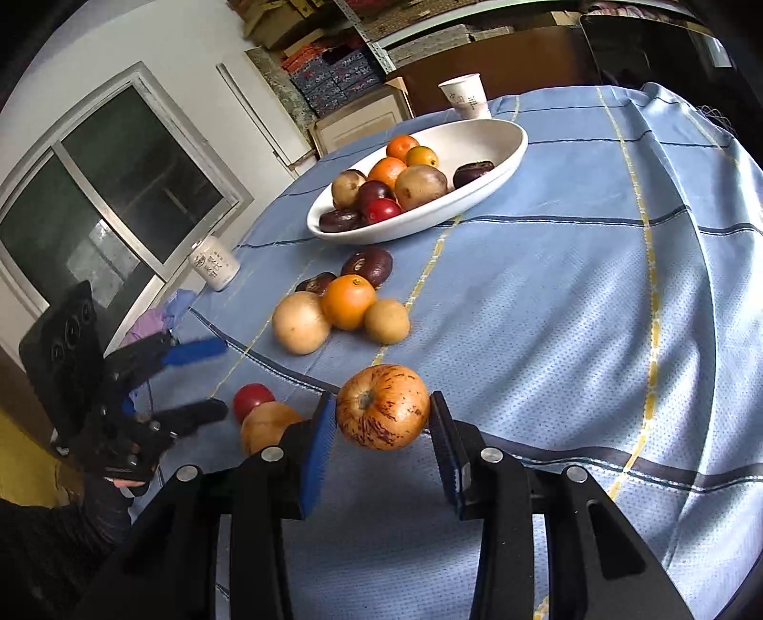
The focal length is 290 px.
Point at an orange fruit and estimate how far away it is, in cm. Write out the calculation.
Pixel: (348, 295)
Edge pixels: (333, 324), (361, 276)
Apparent size = sqrt((361 - 333)^2 + (324 - 276)^2) = 56 px
Real size: about 3.7 cm
Distance = focal length * real size / apparent size = 290 * 3.7 / 56 = 19.2 cm
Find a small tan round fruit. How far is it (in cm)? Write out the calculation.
Pixel: (387, 324)
Edge pixels: (364, 321), (409, 321)
Apparent size = 409 - 364 = 45 px
Real size: about 2.7 cm
Distance = focal length * real size / apparent size = 290 * 2.7 / 45 = 17.4 cm
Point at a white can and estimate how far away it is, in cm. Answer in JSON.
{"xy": [210, 259], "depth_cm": 40.6}
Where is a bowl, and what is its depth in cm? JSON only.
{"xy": [459, 143], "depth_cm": 31.7}
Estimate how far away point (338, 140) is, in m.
1.375
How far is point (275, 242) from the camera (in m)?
0.441
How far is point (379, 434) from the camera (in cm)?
10.6
